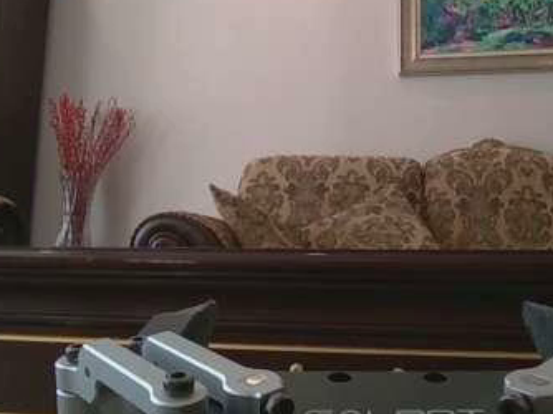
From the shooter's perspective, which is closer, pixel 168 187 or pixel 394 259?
pixel 394 259

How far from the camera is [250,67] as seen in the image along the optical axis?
301.9 cm

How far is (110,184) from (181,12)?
897mm

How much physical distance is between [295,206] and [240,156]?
0.553 metres

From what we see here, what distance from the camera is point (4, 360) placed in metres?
0.819

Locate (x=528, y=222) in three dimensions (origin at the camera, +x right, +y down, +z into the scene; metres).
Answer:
(0.921, 0.059, 2.300)

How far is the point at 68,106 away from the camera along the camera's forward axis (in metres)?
2.965

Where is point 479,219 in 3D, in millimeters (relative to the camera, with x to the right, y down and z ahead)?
(749, 47, 2347)

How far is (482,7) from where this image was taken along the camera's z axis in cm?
272.8

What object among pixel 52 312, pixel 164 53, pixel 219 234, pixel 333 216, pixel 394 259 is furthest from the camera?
pixel 164 53

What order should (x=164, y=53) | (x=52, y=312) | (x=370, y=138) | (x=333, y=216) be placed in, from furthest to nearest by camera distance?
(x=164, y=53), (x=370, y=138), (x=333, y=216), (x=52, y=312)

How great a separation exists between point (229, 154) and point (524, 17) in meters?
1.445

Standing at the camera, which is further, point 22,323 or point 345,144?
point 345,144

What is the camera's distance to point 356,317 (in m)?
0.699

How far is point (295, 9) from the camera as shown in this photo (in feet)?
9.799

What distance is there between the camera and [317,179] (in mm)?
2556

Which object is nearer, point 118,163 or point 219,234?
point 219,234

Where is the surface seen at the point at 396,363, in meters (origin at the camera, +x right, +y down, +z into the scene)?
(0.127, 0.165, 0.686)

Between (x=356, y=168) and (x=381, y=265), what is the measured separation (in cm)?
189.2

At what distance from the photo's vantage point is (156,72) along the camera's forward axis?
3155 millimetres

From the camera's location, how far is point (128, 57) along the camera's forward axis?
10.512ft

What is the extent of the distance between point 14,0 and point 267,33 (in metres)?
1.194

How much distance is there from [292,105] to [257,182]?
19.97 inches
